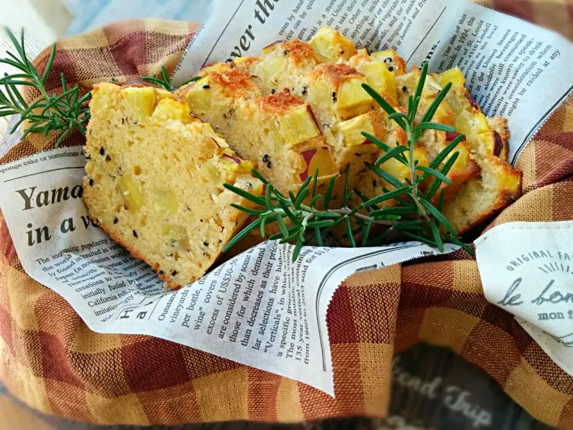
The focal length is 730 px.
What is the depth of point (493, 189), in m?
0.299
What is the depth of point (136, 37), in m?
0.377
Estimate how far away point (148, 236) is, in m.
0.316
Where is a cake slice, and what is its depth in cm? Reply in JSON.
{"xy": [162, 181], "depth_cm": 30.5}
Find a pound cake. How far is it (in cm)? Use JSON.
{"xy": [333, 116], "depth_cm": 29.4}
